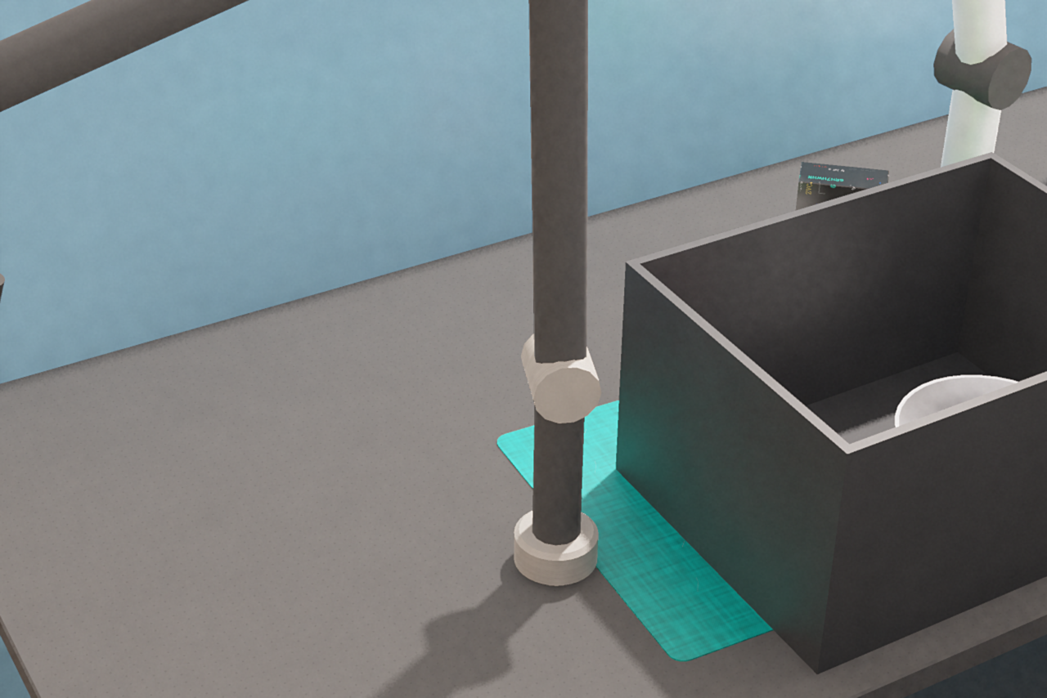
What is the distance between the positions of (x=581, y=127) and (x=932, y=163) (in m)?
0.941

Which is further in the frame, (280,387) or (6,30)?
(280,387)

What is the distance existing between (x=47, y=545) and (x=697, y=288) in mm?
597

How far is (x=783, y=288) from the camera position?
5.518 ft

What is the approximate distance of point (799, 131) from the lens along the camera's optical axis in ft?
7.133

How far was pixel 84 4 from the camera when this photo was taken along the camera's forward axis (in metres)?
1.199

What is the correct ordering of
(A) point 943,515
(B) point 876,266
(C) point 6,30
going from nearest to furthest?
(A) point 943,515 → (C) point 6,30 → (B) point 876,266

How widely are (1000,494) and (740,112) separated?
0.739 meters

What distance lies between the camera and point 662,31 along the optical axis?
1.995m

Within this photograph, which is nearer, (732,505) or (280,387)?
(732,505)

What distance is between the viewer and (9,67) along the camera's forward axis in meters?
1.185

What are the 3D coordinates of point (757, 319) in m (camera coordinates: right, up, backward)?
(0.209, 0.027, -1.686)

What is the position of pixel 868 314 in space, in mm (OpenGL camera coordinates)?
(321, 32, -1760)

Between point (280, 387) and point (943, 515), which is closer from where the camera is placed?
point (943, 515)

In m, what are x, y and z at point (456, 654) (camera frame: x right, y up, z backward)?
(-0.054, -0.244, -1.506)

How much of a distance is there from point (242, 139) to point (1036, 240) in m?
0.746

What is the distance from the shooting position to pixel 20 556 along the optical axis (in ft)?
5.244

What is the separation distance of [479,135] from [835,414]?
18.60 inches

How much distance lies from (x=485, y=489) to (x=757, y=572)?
0.274 metres

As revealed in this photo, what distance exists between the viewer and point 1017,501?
4.952 feet

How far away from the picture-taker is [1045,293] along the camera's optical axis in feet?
5.645

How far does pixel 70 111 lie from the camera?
1.697 metres

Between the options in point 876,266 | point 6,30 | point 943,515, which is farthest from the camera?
point 876,266
